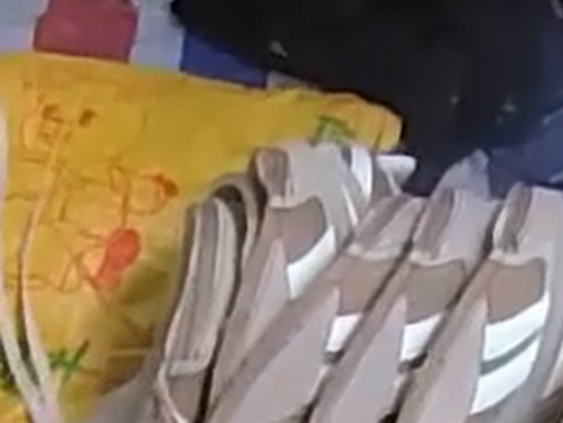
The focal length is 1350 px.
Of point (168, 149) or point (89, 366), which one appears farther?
point (168, 149)

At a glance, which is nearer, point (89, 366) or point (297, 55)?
point (89, 366)

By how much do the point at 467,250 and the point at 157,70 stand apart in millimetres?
377

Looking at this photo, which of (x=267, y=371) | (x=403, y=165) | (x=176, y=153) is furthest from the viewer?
(x=176, y=153)

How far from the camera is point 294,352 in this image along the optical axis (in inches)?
27.89

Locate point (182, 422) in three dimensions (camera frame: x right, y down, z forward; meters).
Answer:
(-0.051, 0.108, 0.708)

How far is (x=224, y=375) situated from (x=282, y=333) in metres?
0.04

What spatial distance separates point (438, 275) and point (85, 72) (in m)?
0.41

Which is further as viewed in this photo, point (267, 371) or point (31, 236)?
point (31, 236)

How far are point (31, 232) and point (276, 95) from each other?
20.2 centimetres

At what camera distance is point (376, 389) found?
0.70 m

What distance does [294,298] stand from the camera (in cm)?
72.0

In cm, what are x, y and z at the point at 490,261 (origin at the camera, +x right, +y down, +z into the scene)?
(11.0, 2.6, 70.9)

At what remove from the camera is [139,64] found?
1.03 meters

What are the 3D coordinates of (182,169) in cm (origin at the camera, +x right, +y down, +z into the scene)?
(-7.1, -3.1, 97.1)

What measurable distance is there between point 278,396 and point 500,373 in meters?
0.12

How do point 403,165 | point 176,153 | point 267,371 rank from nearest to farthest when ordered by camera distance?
point 267,371, point 403,165, point 176,153

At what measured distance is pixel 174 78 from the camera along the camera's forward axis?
3.290ft

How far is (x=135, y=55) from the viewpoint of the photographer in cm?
104.0

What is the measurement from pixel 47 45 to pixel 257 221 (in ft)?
1.30

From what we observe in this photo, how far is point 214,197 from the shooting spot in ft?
2.61

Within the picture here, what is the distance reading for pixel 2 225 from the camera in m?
0.94

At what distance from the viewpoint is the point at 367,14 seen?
1012 mm
